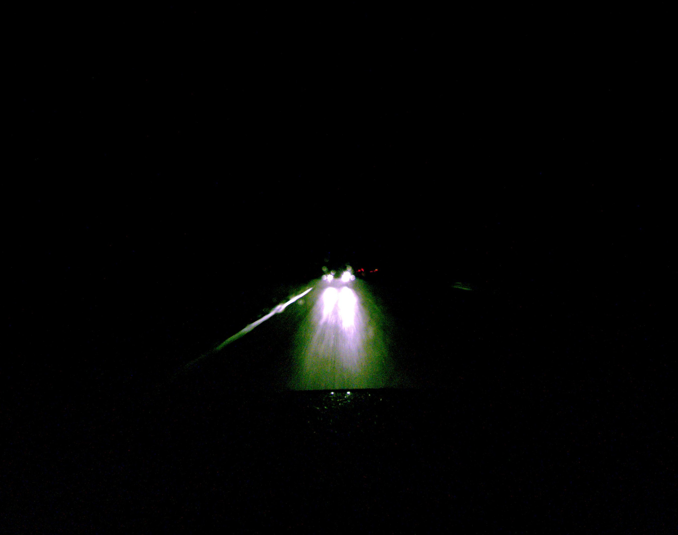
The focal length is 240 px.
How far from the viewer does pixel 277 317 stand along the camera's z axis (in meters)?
8.68

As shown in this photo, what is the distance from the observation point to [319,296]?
48.1 feet

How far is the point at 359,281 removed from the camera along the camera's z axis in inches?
1091

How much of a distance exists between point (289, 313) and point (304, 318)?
1112 millimetres

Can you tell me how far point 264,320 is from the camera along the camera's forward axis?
765 cm

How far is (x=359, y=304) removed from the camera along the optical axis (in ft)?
35.4

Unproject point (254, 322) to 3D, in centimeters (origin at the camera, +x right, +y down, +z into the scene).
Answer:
(-254, 155, 707)

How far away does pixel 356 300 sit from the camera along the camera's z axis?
12.3 m

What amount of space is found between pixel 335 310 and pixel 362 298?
3455 mm

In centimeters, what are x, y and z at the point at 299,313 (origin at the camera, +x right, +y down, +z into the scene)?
(-157, 165, 907)

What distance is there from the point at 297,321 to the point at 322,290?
34.8 feet

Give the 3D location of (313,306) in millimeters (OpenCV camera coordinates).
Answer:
(-1184, 1638, 10607)

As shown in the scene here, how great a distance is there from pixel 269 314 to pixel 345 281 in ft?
52.7

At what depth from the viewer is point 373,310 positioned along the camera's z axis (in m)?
9.32

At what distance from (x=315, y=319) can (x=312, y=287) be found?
40.8ft

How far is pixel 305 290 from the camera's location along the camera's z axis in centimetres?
1651

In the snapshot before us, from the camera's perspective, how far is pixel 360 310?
30.5 feet
